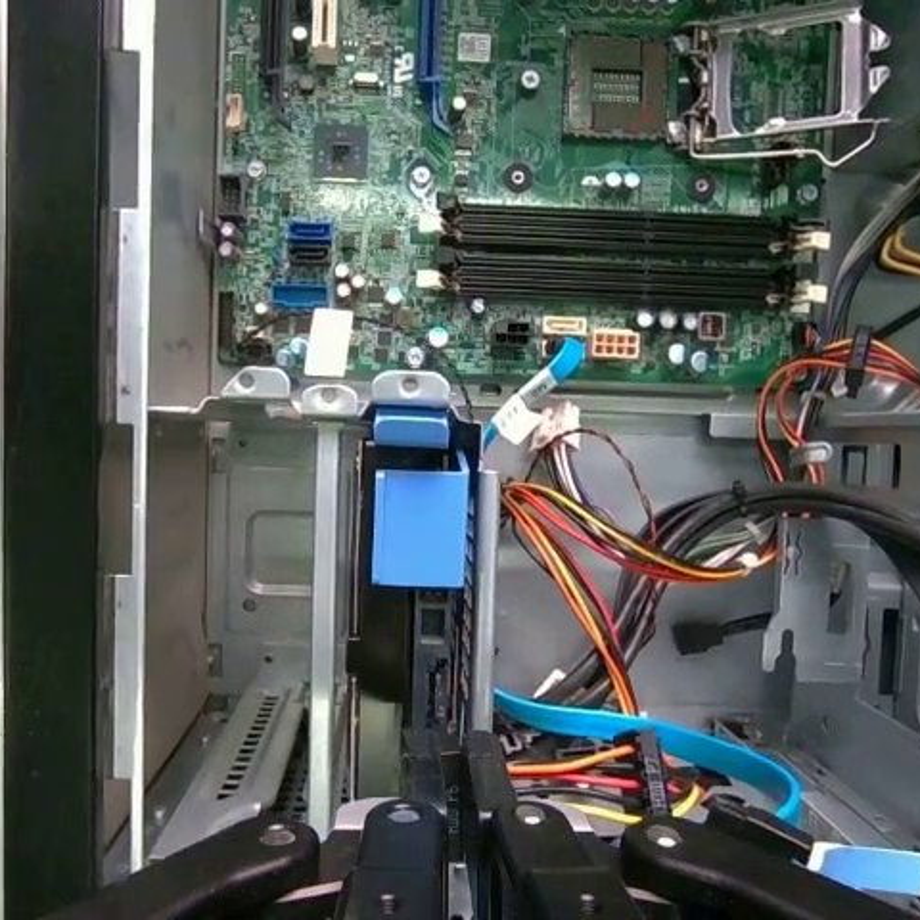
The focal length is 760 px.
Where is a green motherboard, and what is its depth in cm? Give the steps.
Location: (518, 119)
Edges: (219, 194), (821, 194)
Size in pixels = 821 − 219 = 602 px
True size ≈ 24.2 cm
Distance = focal length × true size ÷ size in pixels = 760 × 24.2 ÷ 602 = 30.6 cm
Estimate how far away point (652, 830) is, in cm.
10.6
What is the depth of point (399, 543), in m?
0.170
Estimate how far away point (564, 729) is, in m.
0.220
